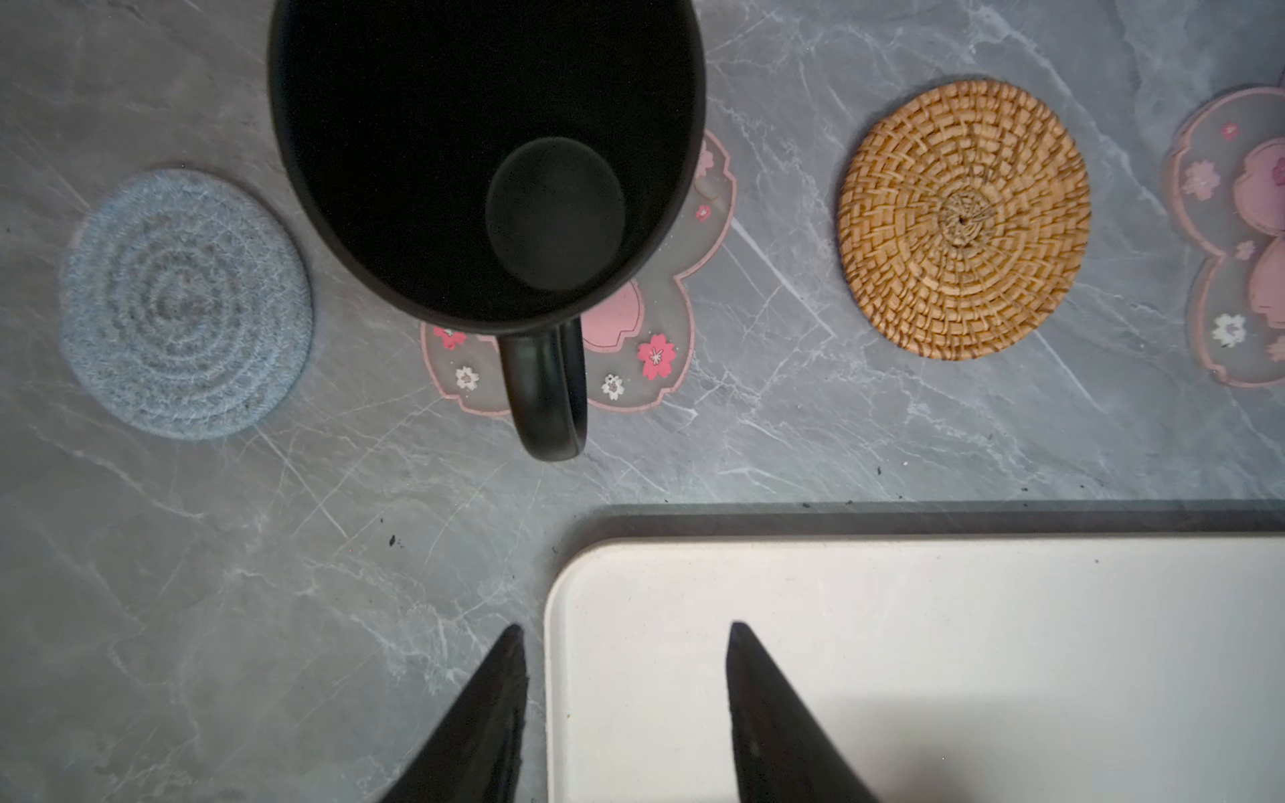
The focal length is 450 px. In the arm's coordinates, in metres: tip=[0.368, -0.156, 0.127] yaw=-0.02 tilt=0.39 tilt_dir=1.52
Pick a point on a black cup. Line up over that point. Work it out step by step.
Black cup: pixel (488, 132)
Spot straight below the gripper: (618, 493)
Gap right in the image ~ -0.047 m
Gap up in the image ~ 0.135 m
Image right, in the arm's axes = (cos(yaw), sin(yaw)) = (cos(-0.02), sin(-0.02)) = (1.000, -0.020)
Image up, in the arm's axes = (-sin(yaw), cos(yaw)) = (0.020, 1.000)
Move = gap right * image right + gap up * image up = -0.047 * (1.000, -0.020) + 0.135 * (0.020, 1.000) = (-0.044, 0.136) m
Target = tip + move = (0.368, -0.156) + (-0.044, 0.136) = (0.324, -0.020) m
Length of the move = sqrt((-0.044)**2 + 0.136**2) = 0.143 m
Lined up to begin with (within 0.02 m)? 0.143 >= 0.02, so no
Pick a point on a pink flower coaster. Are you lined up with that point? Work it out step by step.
Pink flower coaster: pixel (640, 330)
Spot straight below the gripper: (618, 493)
Gap right in the image ~ 0.010 m
Gap up in the image ~ 0.069 m
Image right, in the arm's axes = (cos(yaw), sin(yaw)) = (cos(-0.02), sin(-0.02)) = (1.000, -0.020)
Image up, in the arm's axes = (-sin(yaw), cos(yaw)) = (0.020, 1.000)
Move = gap right * image right + gap up * image up = 0.010 * (1.000, -0.020) + 0.069 * (0.020, 1.000) = (0.011, 0.069) m
Target = tip + move = (0.368, -0.156) + (0.011, 0.069) = (0.379, -0.087) m
Length of the move = sqrt(0.011**2 + 0.069**2) = 0.070 m
Lined up (within 0.02 m)? 0.070 >= 0.02, so no
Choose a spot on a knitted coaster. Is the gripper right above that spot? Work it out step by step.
Knitted coaster: pixel (966, 188)
Spot straight below the gripper: (618, 493)
Gap right in the image ~ 0.148 m
Gap up in the image ~ 0.124 m
Image right, in the arm's axes = (cos(yaw), sin(yaw)) = (cos(-0.02), sin(-0.02)) = (1.000, -0.020)
Image up, in the arm's axes = (-sin(yaw), cos(yaw)) = (0.020, 1.000)
Move = gap right * image right + gap up * image up = 0.148 * (1.000, -0.020) + 0.124 * (0.020, 1.000) = (0.150, 0.121) m
Target = tip + move = (0.368, -0.156) + (0.150, 0.121) = (0.518, -0.035) m
Length of the move = sqrt(0.150**2 + 0.121**2) = 0.193 m
Lined up (within 0.02 m)? 0.193 >= 0.02, so no
